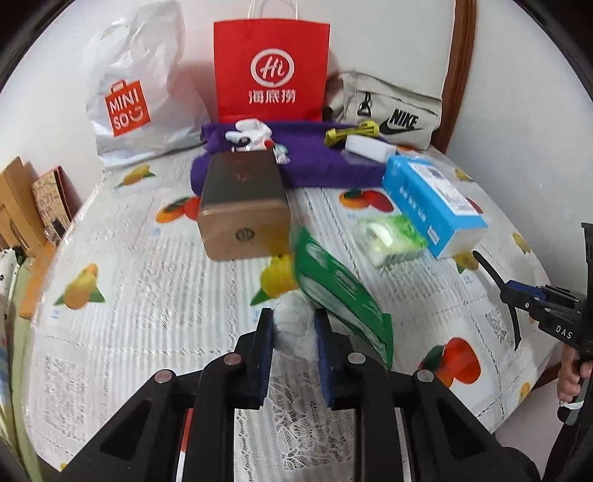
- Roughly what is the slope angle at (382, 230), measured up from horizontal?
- 2°
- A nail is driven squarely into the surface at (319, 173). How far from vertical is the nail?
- 79°
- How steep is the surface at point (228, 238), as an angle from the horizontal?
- 88°
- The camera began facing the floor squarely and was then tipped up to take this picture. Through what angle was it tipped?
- 44°
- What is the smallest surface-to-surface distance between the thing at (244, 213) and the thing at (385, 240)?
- 75 mm
